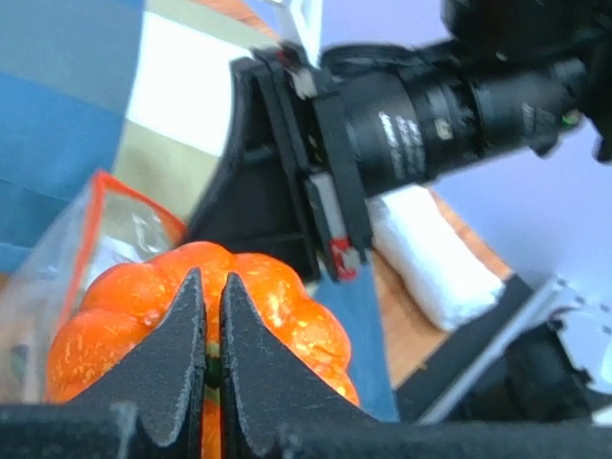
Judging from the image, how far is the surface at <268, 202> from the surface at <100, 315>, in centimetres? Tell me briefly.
Around 15.7 cm, point to point.
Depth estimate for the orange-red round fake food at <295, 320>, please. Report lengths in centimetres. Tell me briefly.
Roughly 14.5 cm.
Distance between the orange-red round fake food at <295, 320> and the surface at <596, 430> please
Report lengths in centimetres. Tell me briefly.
Just about 11.1 cm.
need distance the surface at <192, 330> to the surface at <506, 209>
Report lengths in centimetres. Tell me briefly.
That's roughly 84.8 cm.
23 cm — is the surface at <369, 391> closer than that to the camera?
No
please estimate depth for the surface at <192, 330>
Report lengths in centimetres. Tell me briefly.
Maybe 10.8 cm.
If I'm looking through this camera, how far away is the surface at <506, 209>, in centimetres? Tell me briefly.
Maybe 90.8 cm.
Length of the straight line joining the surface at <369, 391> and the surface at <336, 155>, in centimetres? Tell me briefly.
About 33.4 cm.
